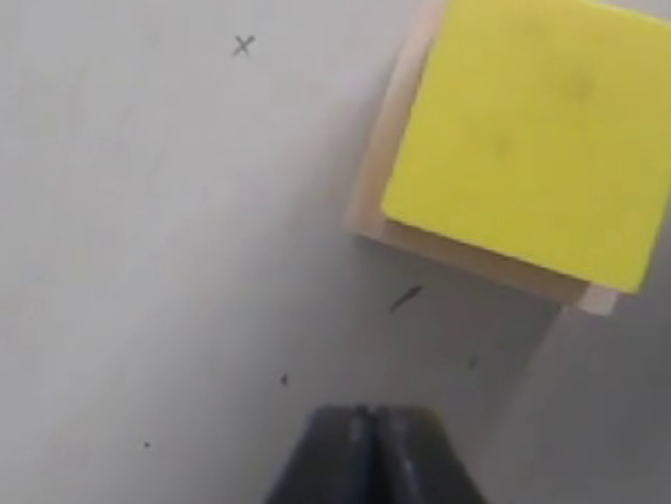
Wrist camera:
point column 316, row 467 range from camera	10.1 cm.
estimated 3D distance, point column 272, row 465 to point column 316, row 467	28.9 cm.
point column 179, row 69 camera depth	38.4 cm.
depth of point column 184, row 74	38.4 cm.
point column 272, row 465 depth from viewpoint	38.4 cm.
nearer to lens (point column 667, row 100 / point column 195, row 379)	Point column 667, row 100.
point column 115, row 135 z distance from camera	38.6 cm.
